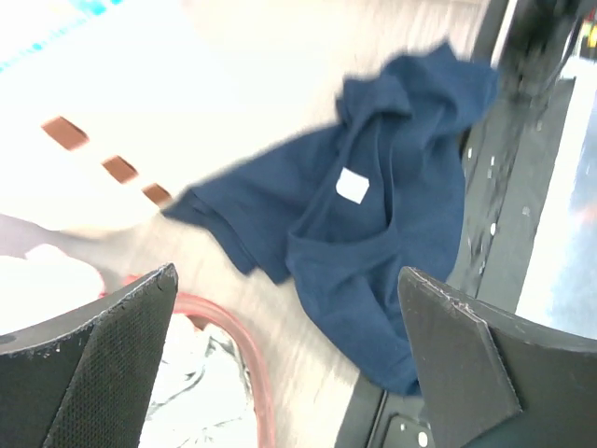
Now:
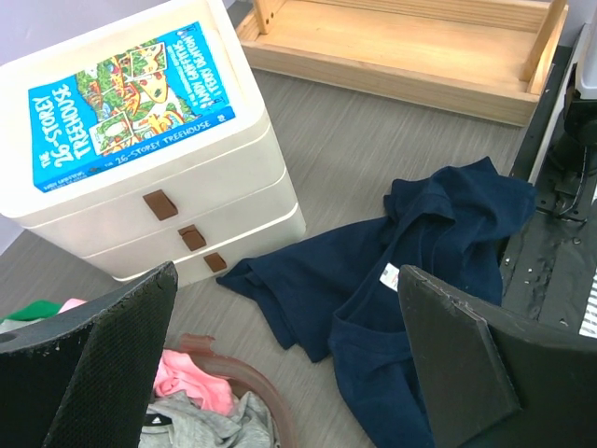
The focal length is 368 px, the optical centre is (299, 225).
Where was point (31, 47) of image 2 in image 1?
out of view
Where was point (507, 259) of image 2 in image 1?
[469, 154]
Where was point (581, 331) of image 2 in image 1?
[542, 217]
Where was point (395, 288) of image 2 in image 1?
[353, 197]
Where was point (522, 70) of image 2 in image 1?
out of view
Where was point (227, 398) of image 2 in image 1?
[188, 333]
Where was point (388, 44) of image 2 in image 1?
out of view
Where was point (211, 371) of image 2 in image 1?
hidden
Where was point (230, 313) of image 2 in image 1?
[184, 246]
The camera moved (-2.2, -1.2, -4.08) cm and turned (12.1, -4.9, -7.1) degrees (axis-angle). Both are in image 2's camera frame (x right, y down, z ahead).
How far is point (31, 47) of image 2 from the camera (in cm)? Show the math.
In image 1: out of view, so can't triangulate
Estimated depth ≈ 57.1 cm
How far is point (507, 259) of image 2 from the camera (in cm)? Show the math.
In image 1: (469, 154)
Lens distortion: small
With the camera's turn undone = (469, 154) rotated by (-12.1, 4.9, 7.1) degrees = (509, 255)
Parallax in y = 255 - 259 = -4 px, too small to triangulate
Estimated depth ≈ 48.5 cm
